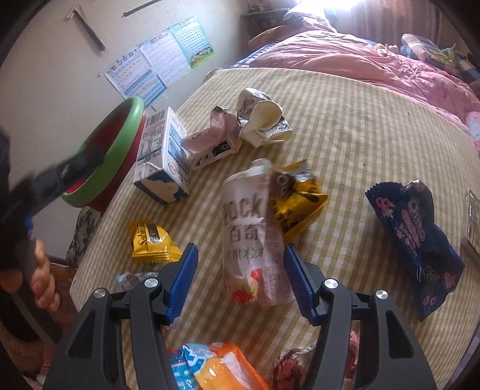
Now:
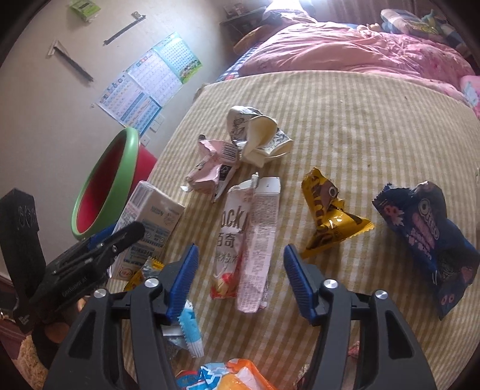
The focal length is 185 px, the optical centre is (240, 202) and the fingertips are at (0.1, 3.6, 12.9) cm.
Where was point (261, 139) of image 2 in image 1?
[264, 122]
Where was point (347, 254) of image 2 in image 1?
[335, 241]
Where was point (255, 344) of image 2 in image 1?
[234, 323]
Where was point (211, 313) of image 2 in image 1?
[202, 290]
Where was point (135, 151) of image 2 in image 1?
[138, 120]
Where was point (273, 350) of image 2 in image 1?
[251, 331]
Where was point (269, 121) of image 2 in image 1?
[276, 108]
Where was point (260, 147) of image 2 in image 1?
[261, 129]
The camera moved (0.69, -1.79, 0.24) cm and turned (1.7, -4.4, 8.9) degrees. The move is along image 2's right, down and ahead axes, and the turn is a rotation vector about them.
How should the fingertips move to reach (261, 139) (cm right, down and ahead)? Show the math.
In image 1: (264, 122)
Lens distortion: too large to triangulate
Estimated depth ≈ 15.8 cm
Right of the camera ≈ 1.9 cm
Down from the camera ≈ -5.7 cm
From the fingertips = (right, down, depth) - fingertips = (1.9, -5.7, 15.8) - (0.1, 3.6, 12.9) = (1.8, -9.3, 2.9) cm
If I closed now, would that point be between the fingertips? no
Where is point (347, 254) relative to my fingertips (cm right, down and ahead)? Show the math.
In image 1: (335, 241)
Lens distortion: too large to triangulate
Estimated depth ≈ 12.1 cm
Right of the camera ≈ 8.3 cm
Down from the camera ≈ 4.0 cm
From the fingertips = (right, down, depth) - fingertips = (8.3, 4.0, 12.1) - (0.1, 3.6, 12.9) = (8.2, 0.4, -0.8) cm
If I closed now, would that point be between the fingertips? no
